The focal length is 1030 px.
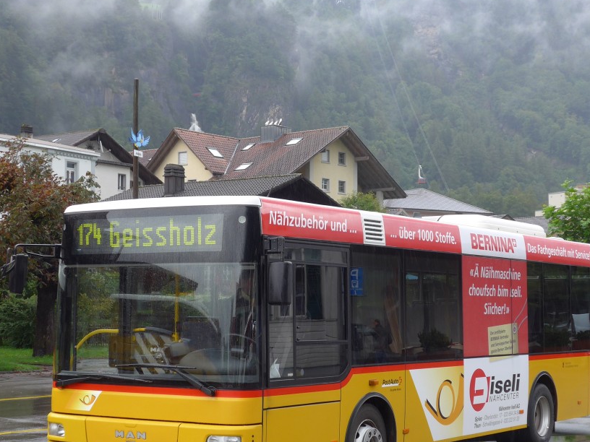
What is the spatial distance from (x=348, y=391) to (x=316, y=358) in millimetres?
594

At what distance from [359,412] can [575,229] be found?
25.8 metres

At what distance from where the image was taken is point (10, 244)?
1087 inches

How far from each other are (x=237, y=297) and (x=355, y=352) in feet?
5.51

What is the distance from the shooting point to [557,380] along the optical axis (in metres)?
14.1

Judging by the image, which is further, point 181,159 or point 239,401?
point 181,159

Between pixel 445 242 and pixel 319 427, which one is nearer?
pixel 319 427

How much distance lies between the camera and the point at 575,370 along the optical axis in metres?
14.6

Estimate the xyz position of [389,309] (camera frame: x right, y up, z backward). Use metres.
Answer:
(0.97, -0.91, -10.55)

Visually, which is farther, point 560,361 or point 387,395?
point 560,361

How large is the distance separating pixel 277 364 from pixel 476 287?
159 inches

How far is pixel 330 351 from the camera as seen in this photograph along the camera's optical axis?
9.62 meters

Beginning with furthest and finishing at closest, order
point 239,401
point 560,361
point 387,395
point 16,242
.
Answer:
point 16,242
point 560,361
point 387,395
point 239,401

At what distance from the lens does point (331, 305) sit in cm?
967

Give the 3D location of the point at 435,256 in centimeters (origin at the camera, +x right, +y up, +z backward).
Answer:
(158, -39, -1149)

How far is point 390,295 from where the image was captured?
34.7ft

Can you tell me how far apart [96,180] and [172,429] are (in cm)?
6128

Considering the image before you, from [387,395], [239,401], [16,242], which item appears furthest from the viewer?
[16,242]

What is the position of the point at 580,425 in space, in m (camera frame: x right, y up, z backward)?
(4.73, -3.40, -16.87)

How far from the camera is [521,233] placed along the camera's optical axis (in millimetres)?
14167

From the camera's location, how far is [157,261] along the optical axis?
9154mm

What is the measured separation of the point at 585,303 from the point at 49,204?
18.2 m

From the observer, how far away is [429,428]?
36.4ft
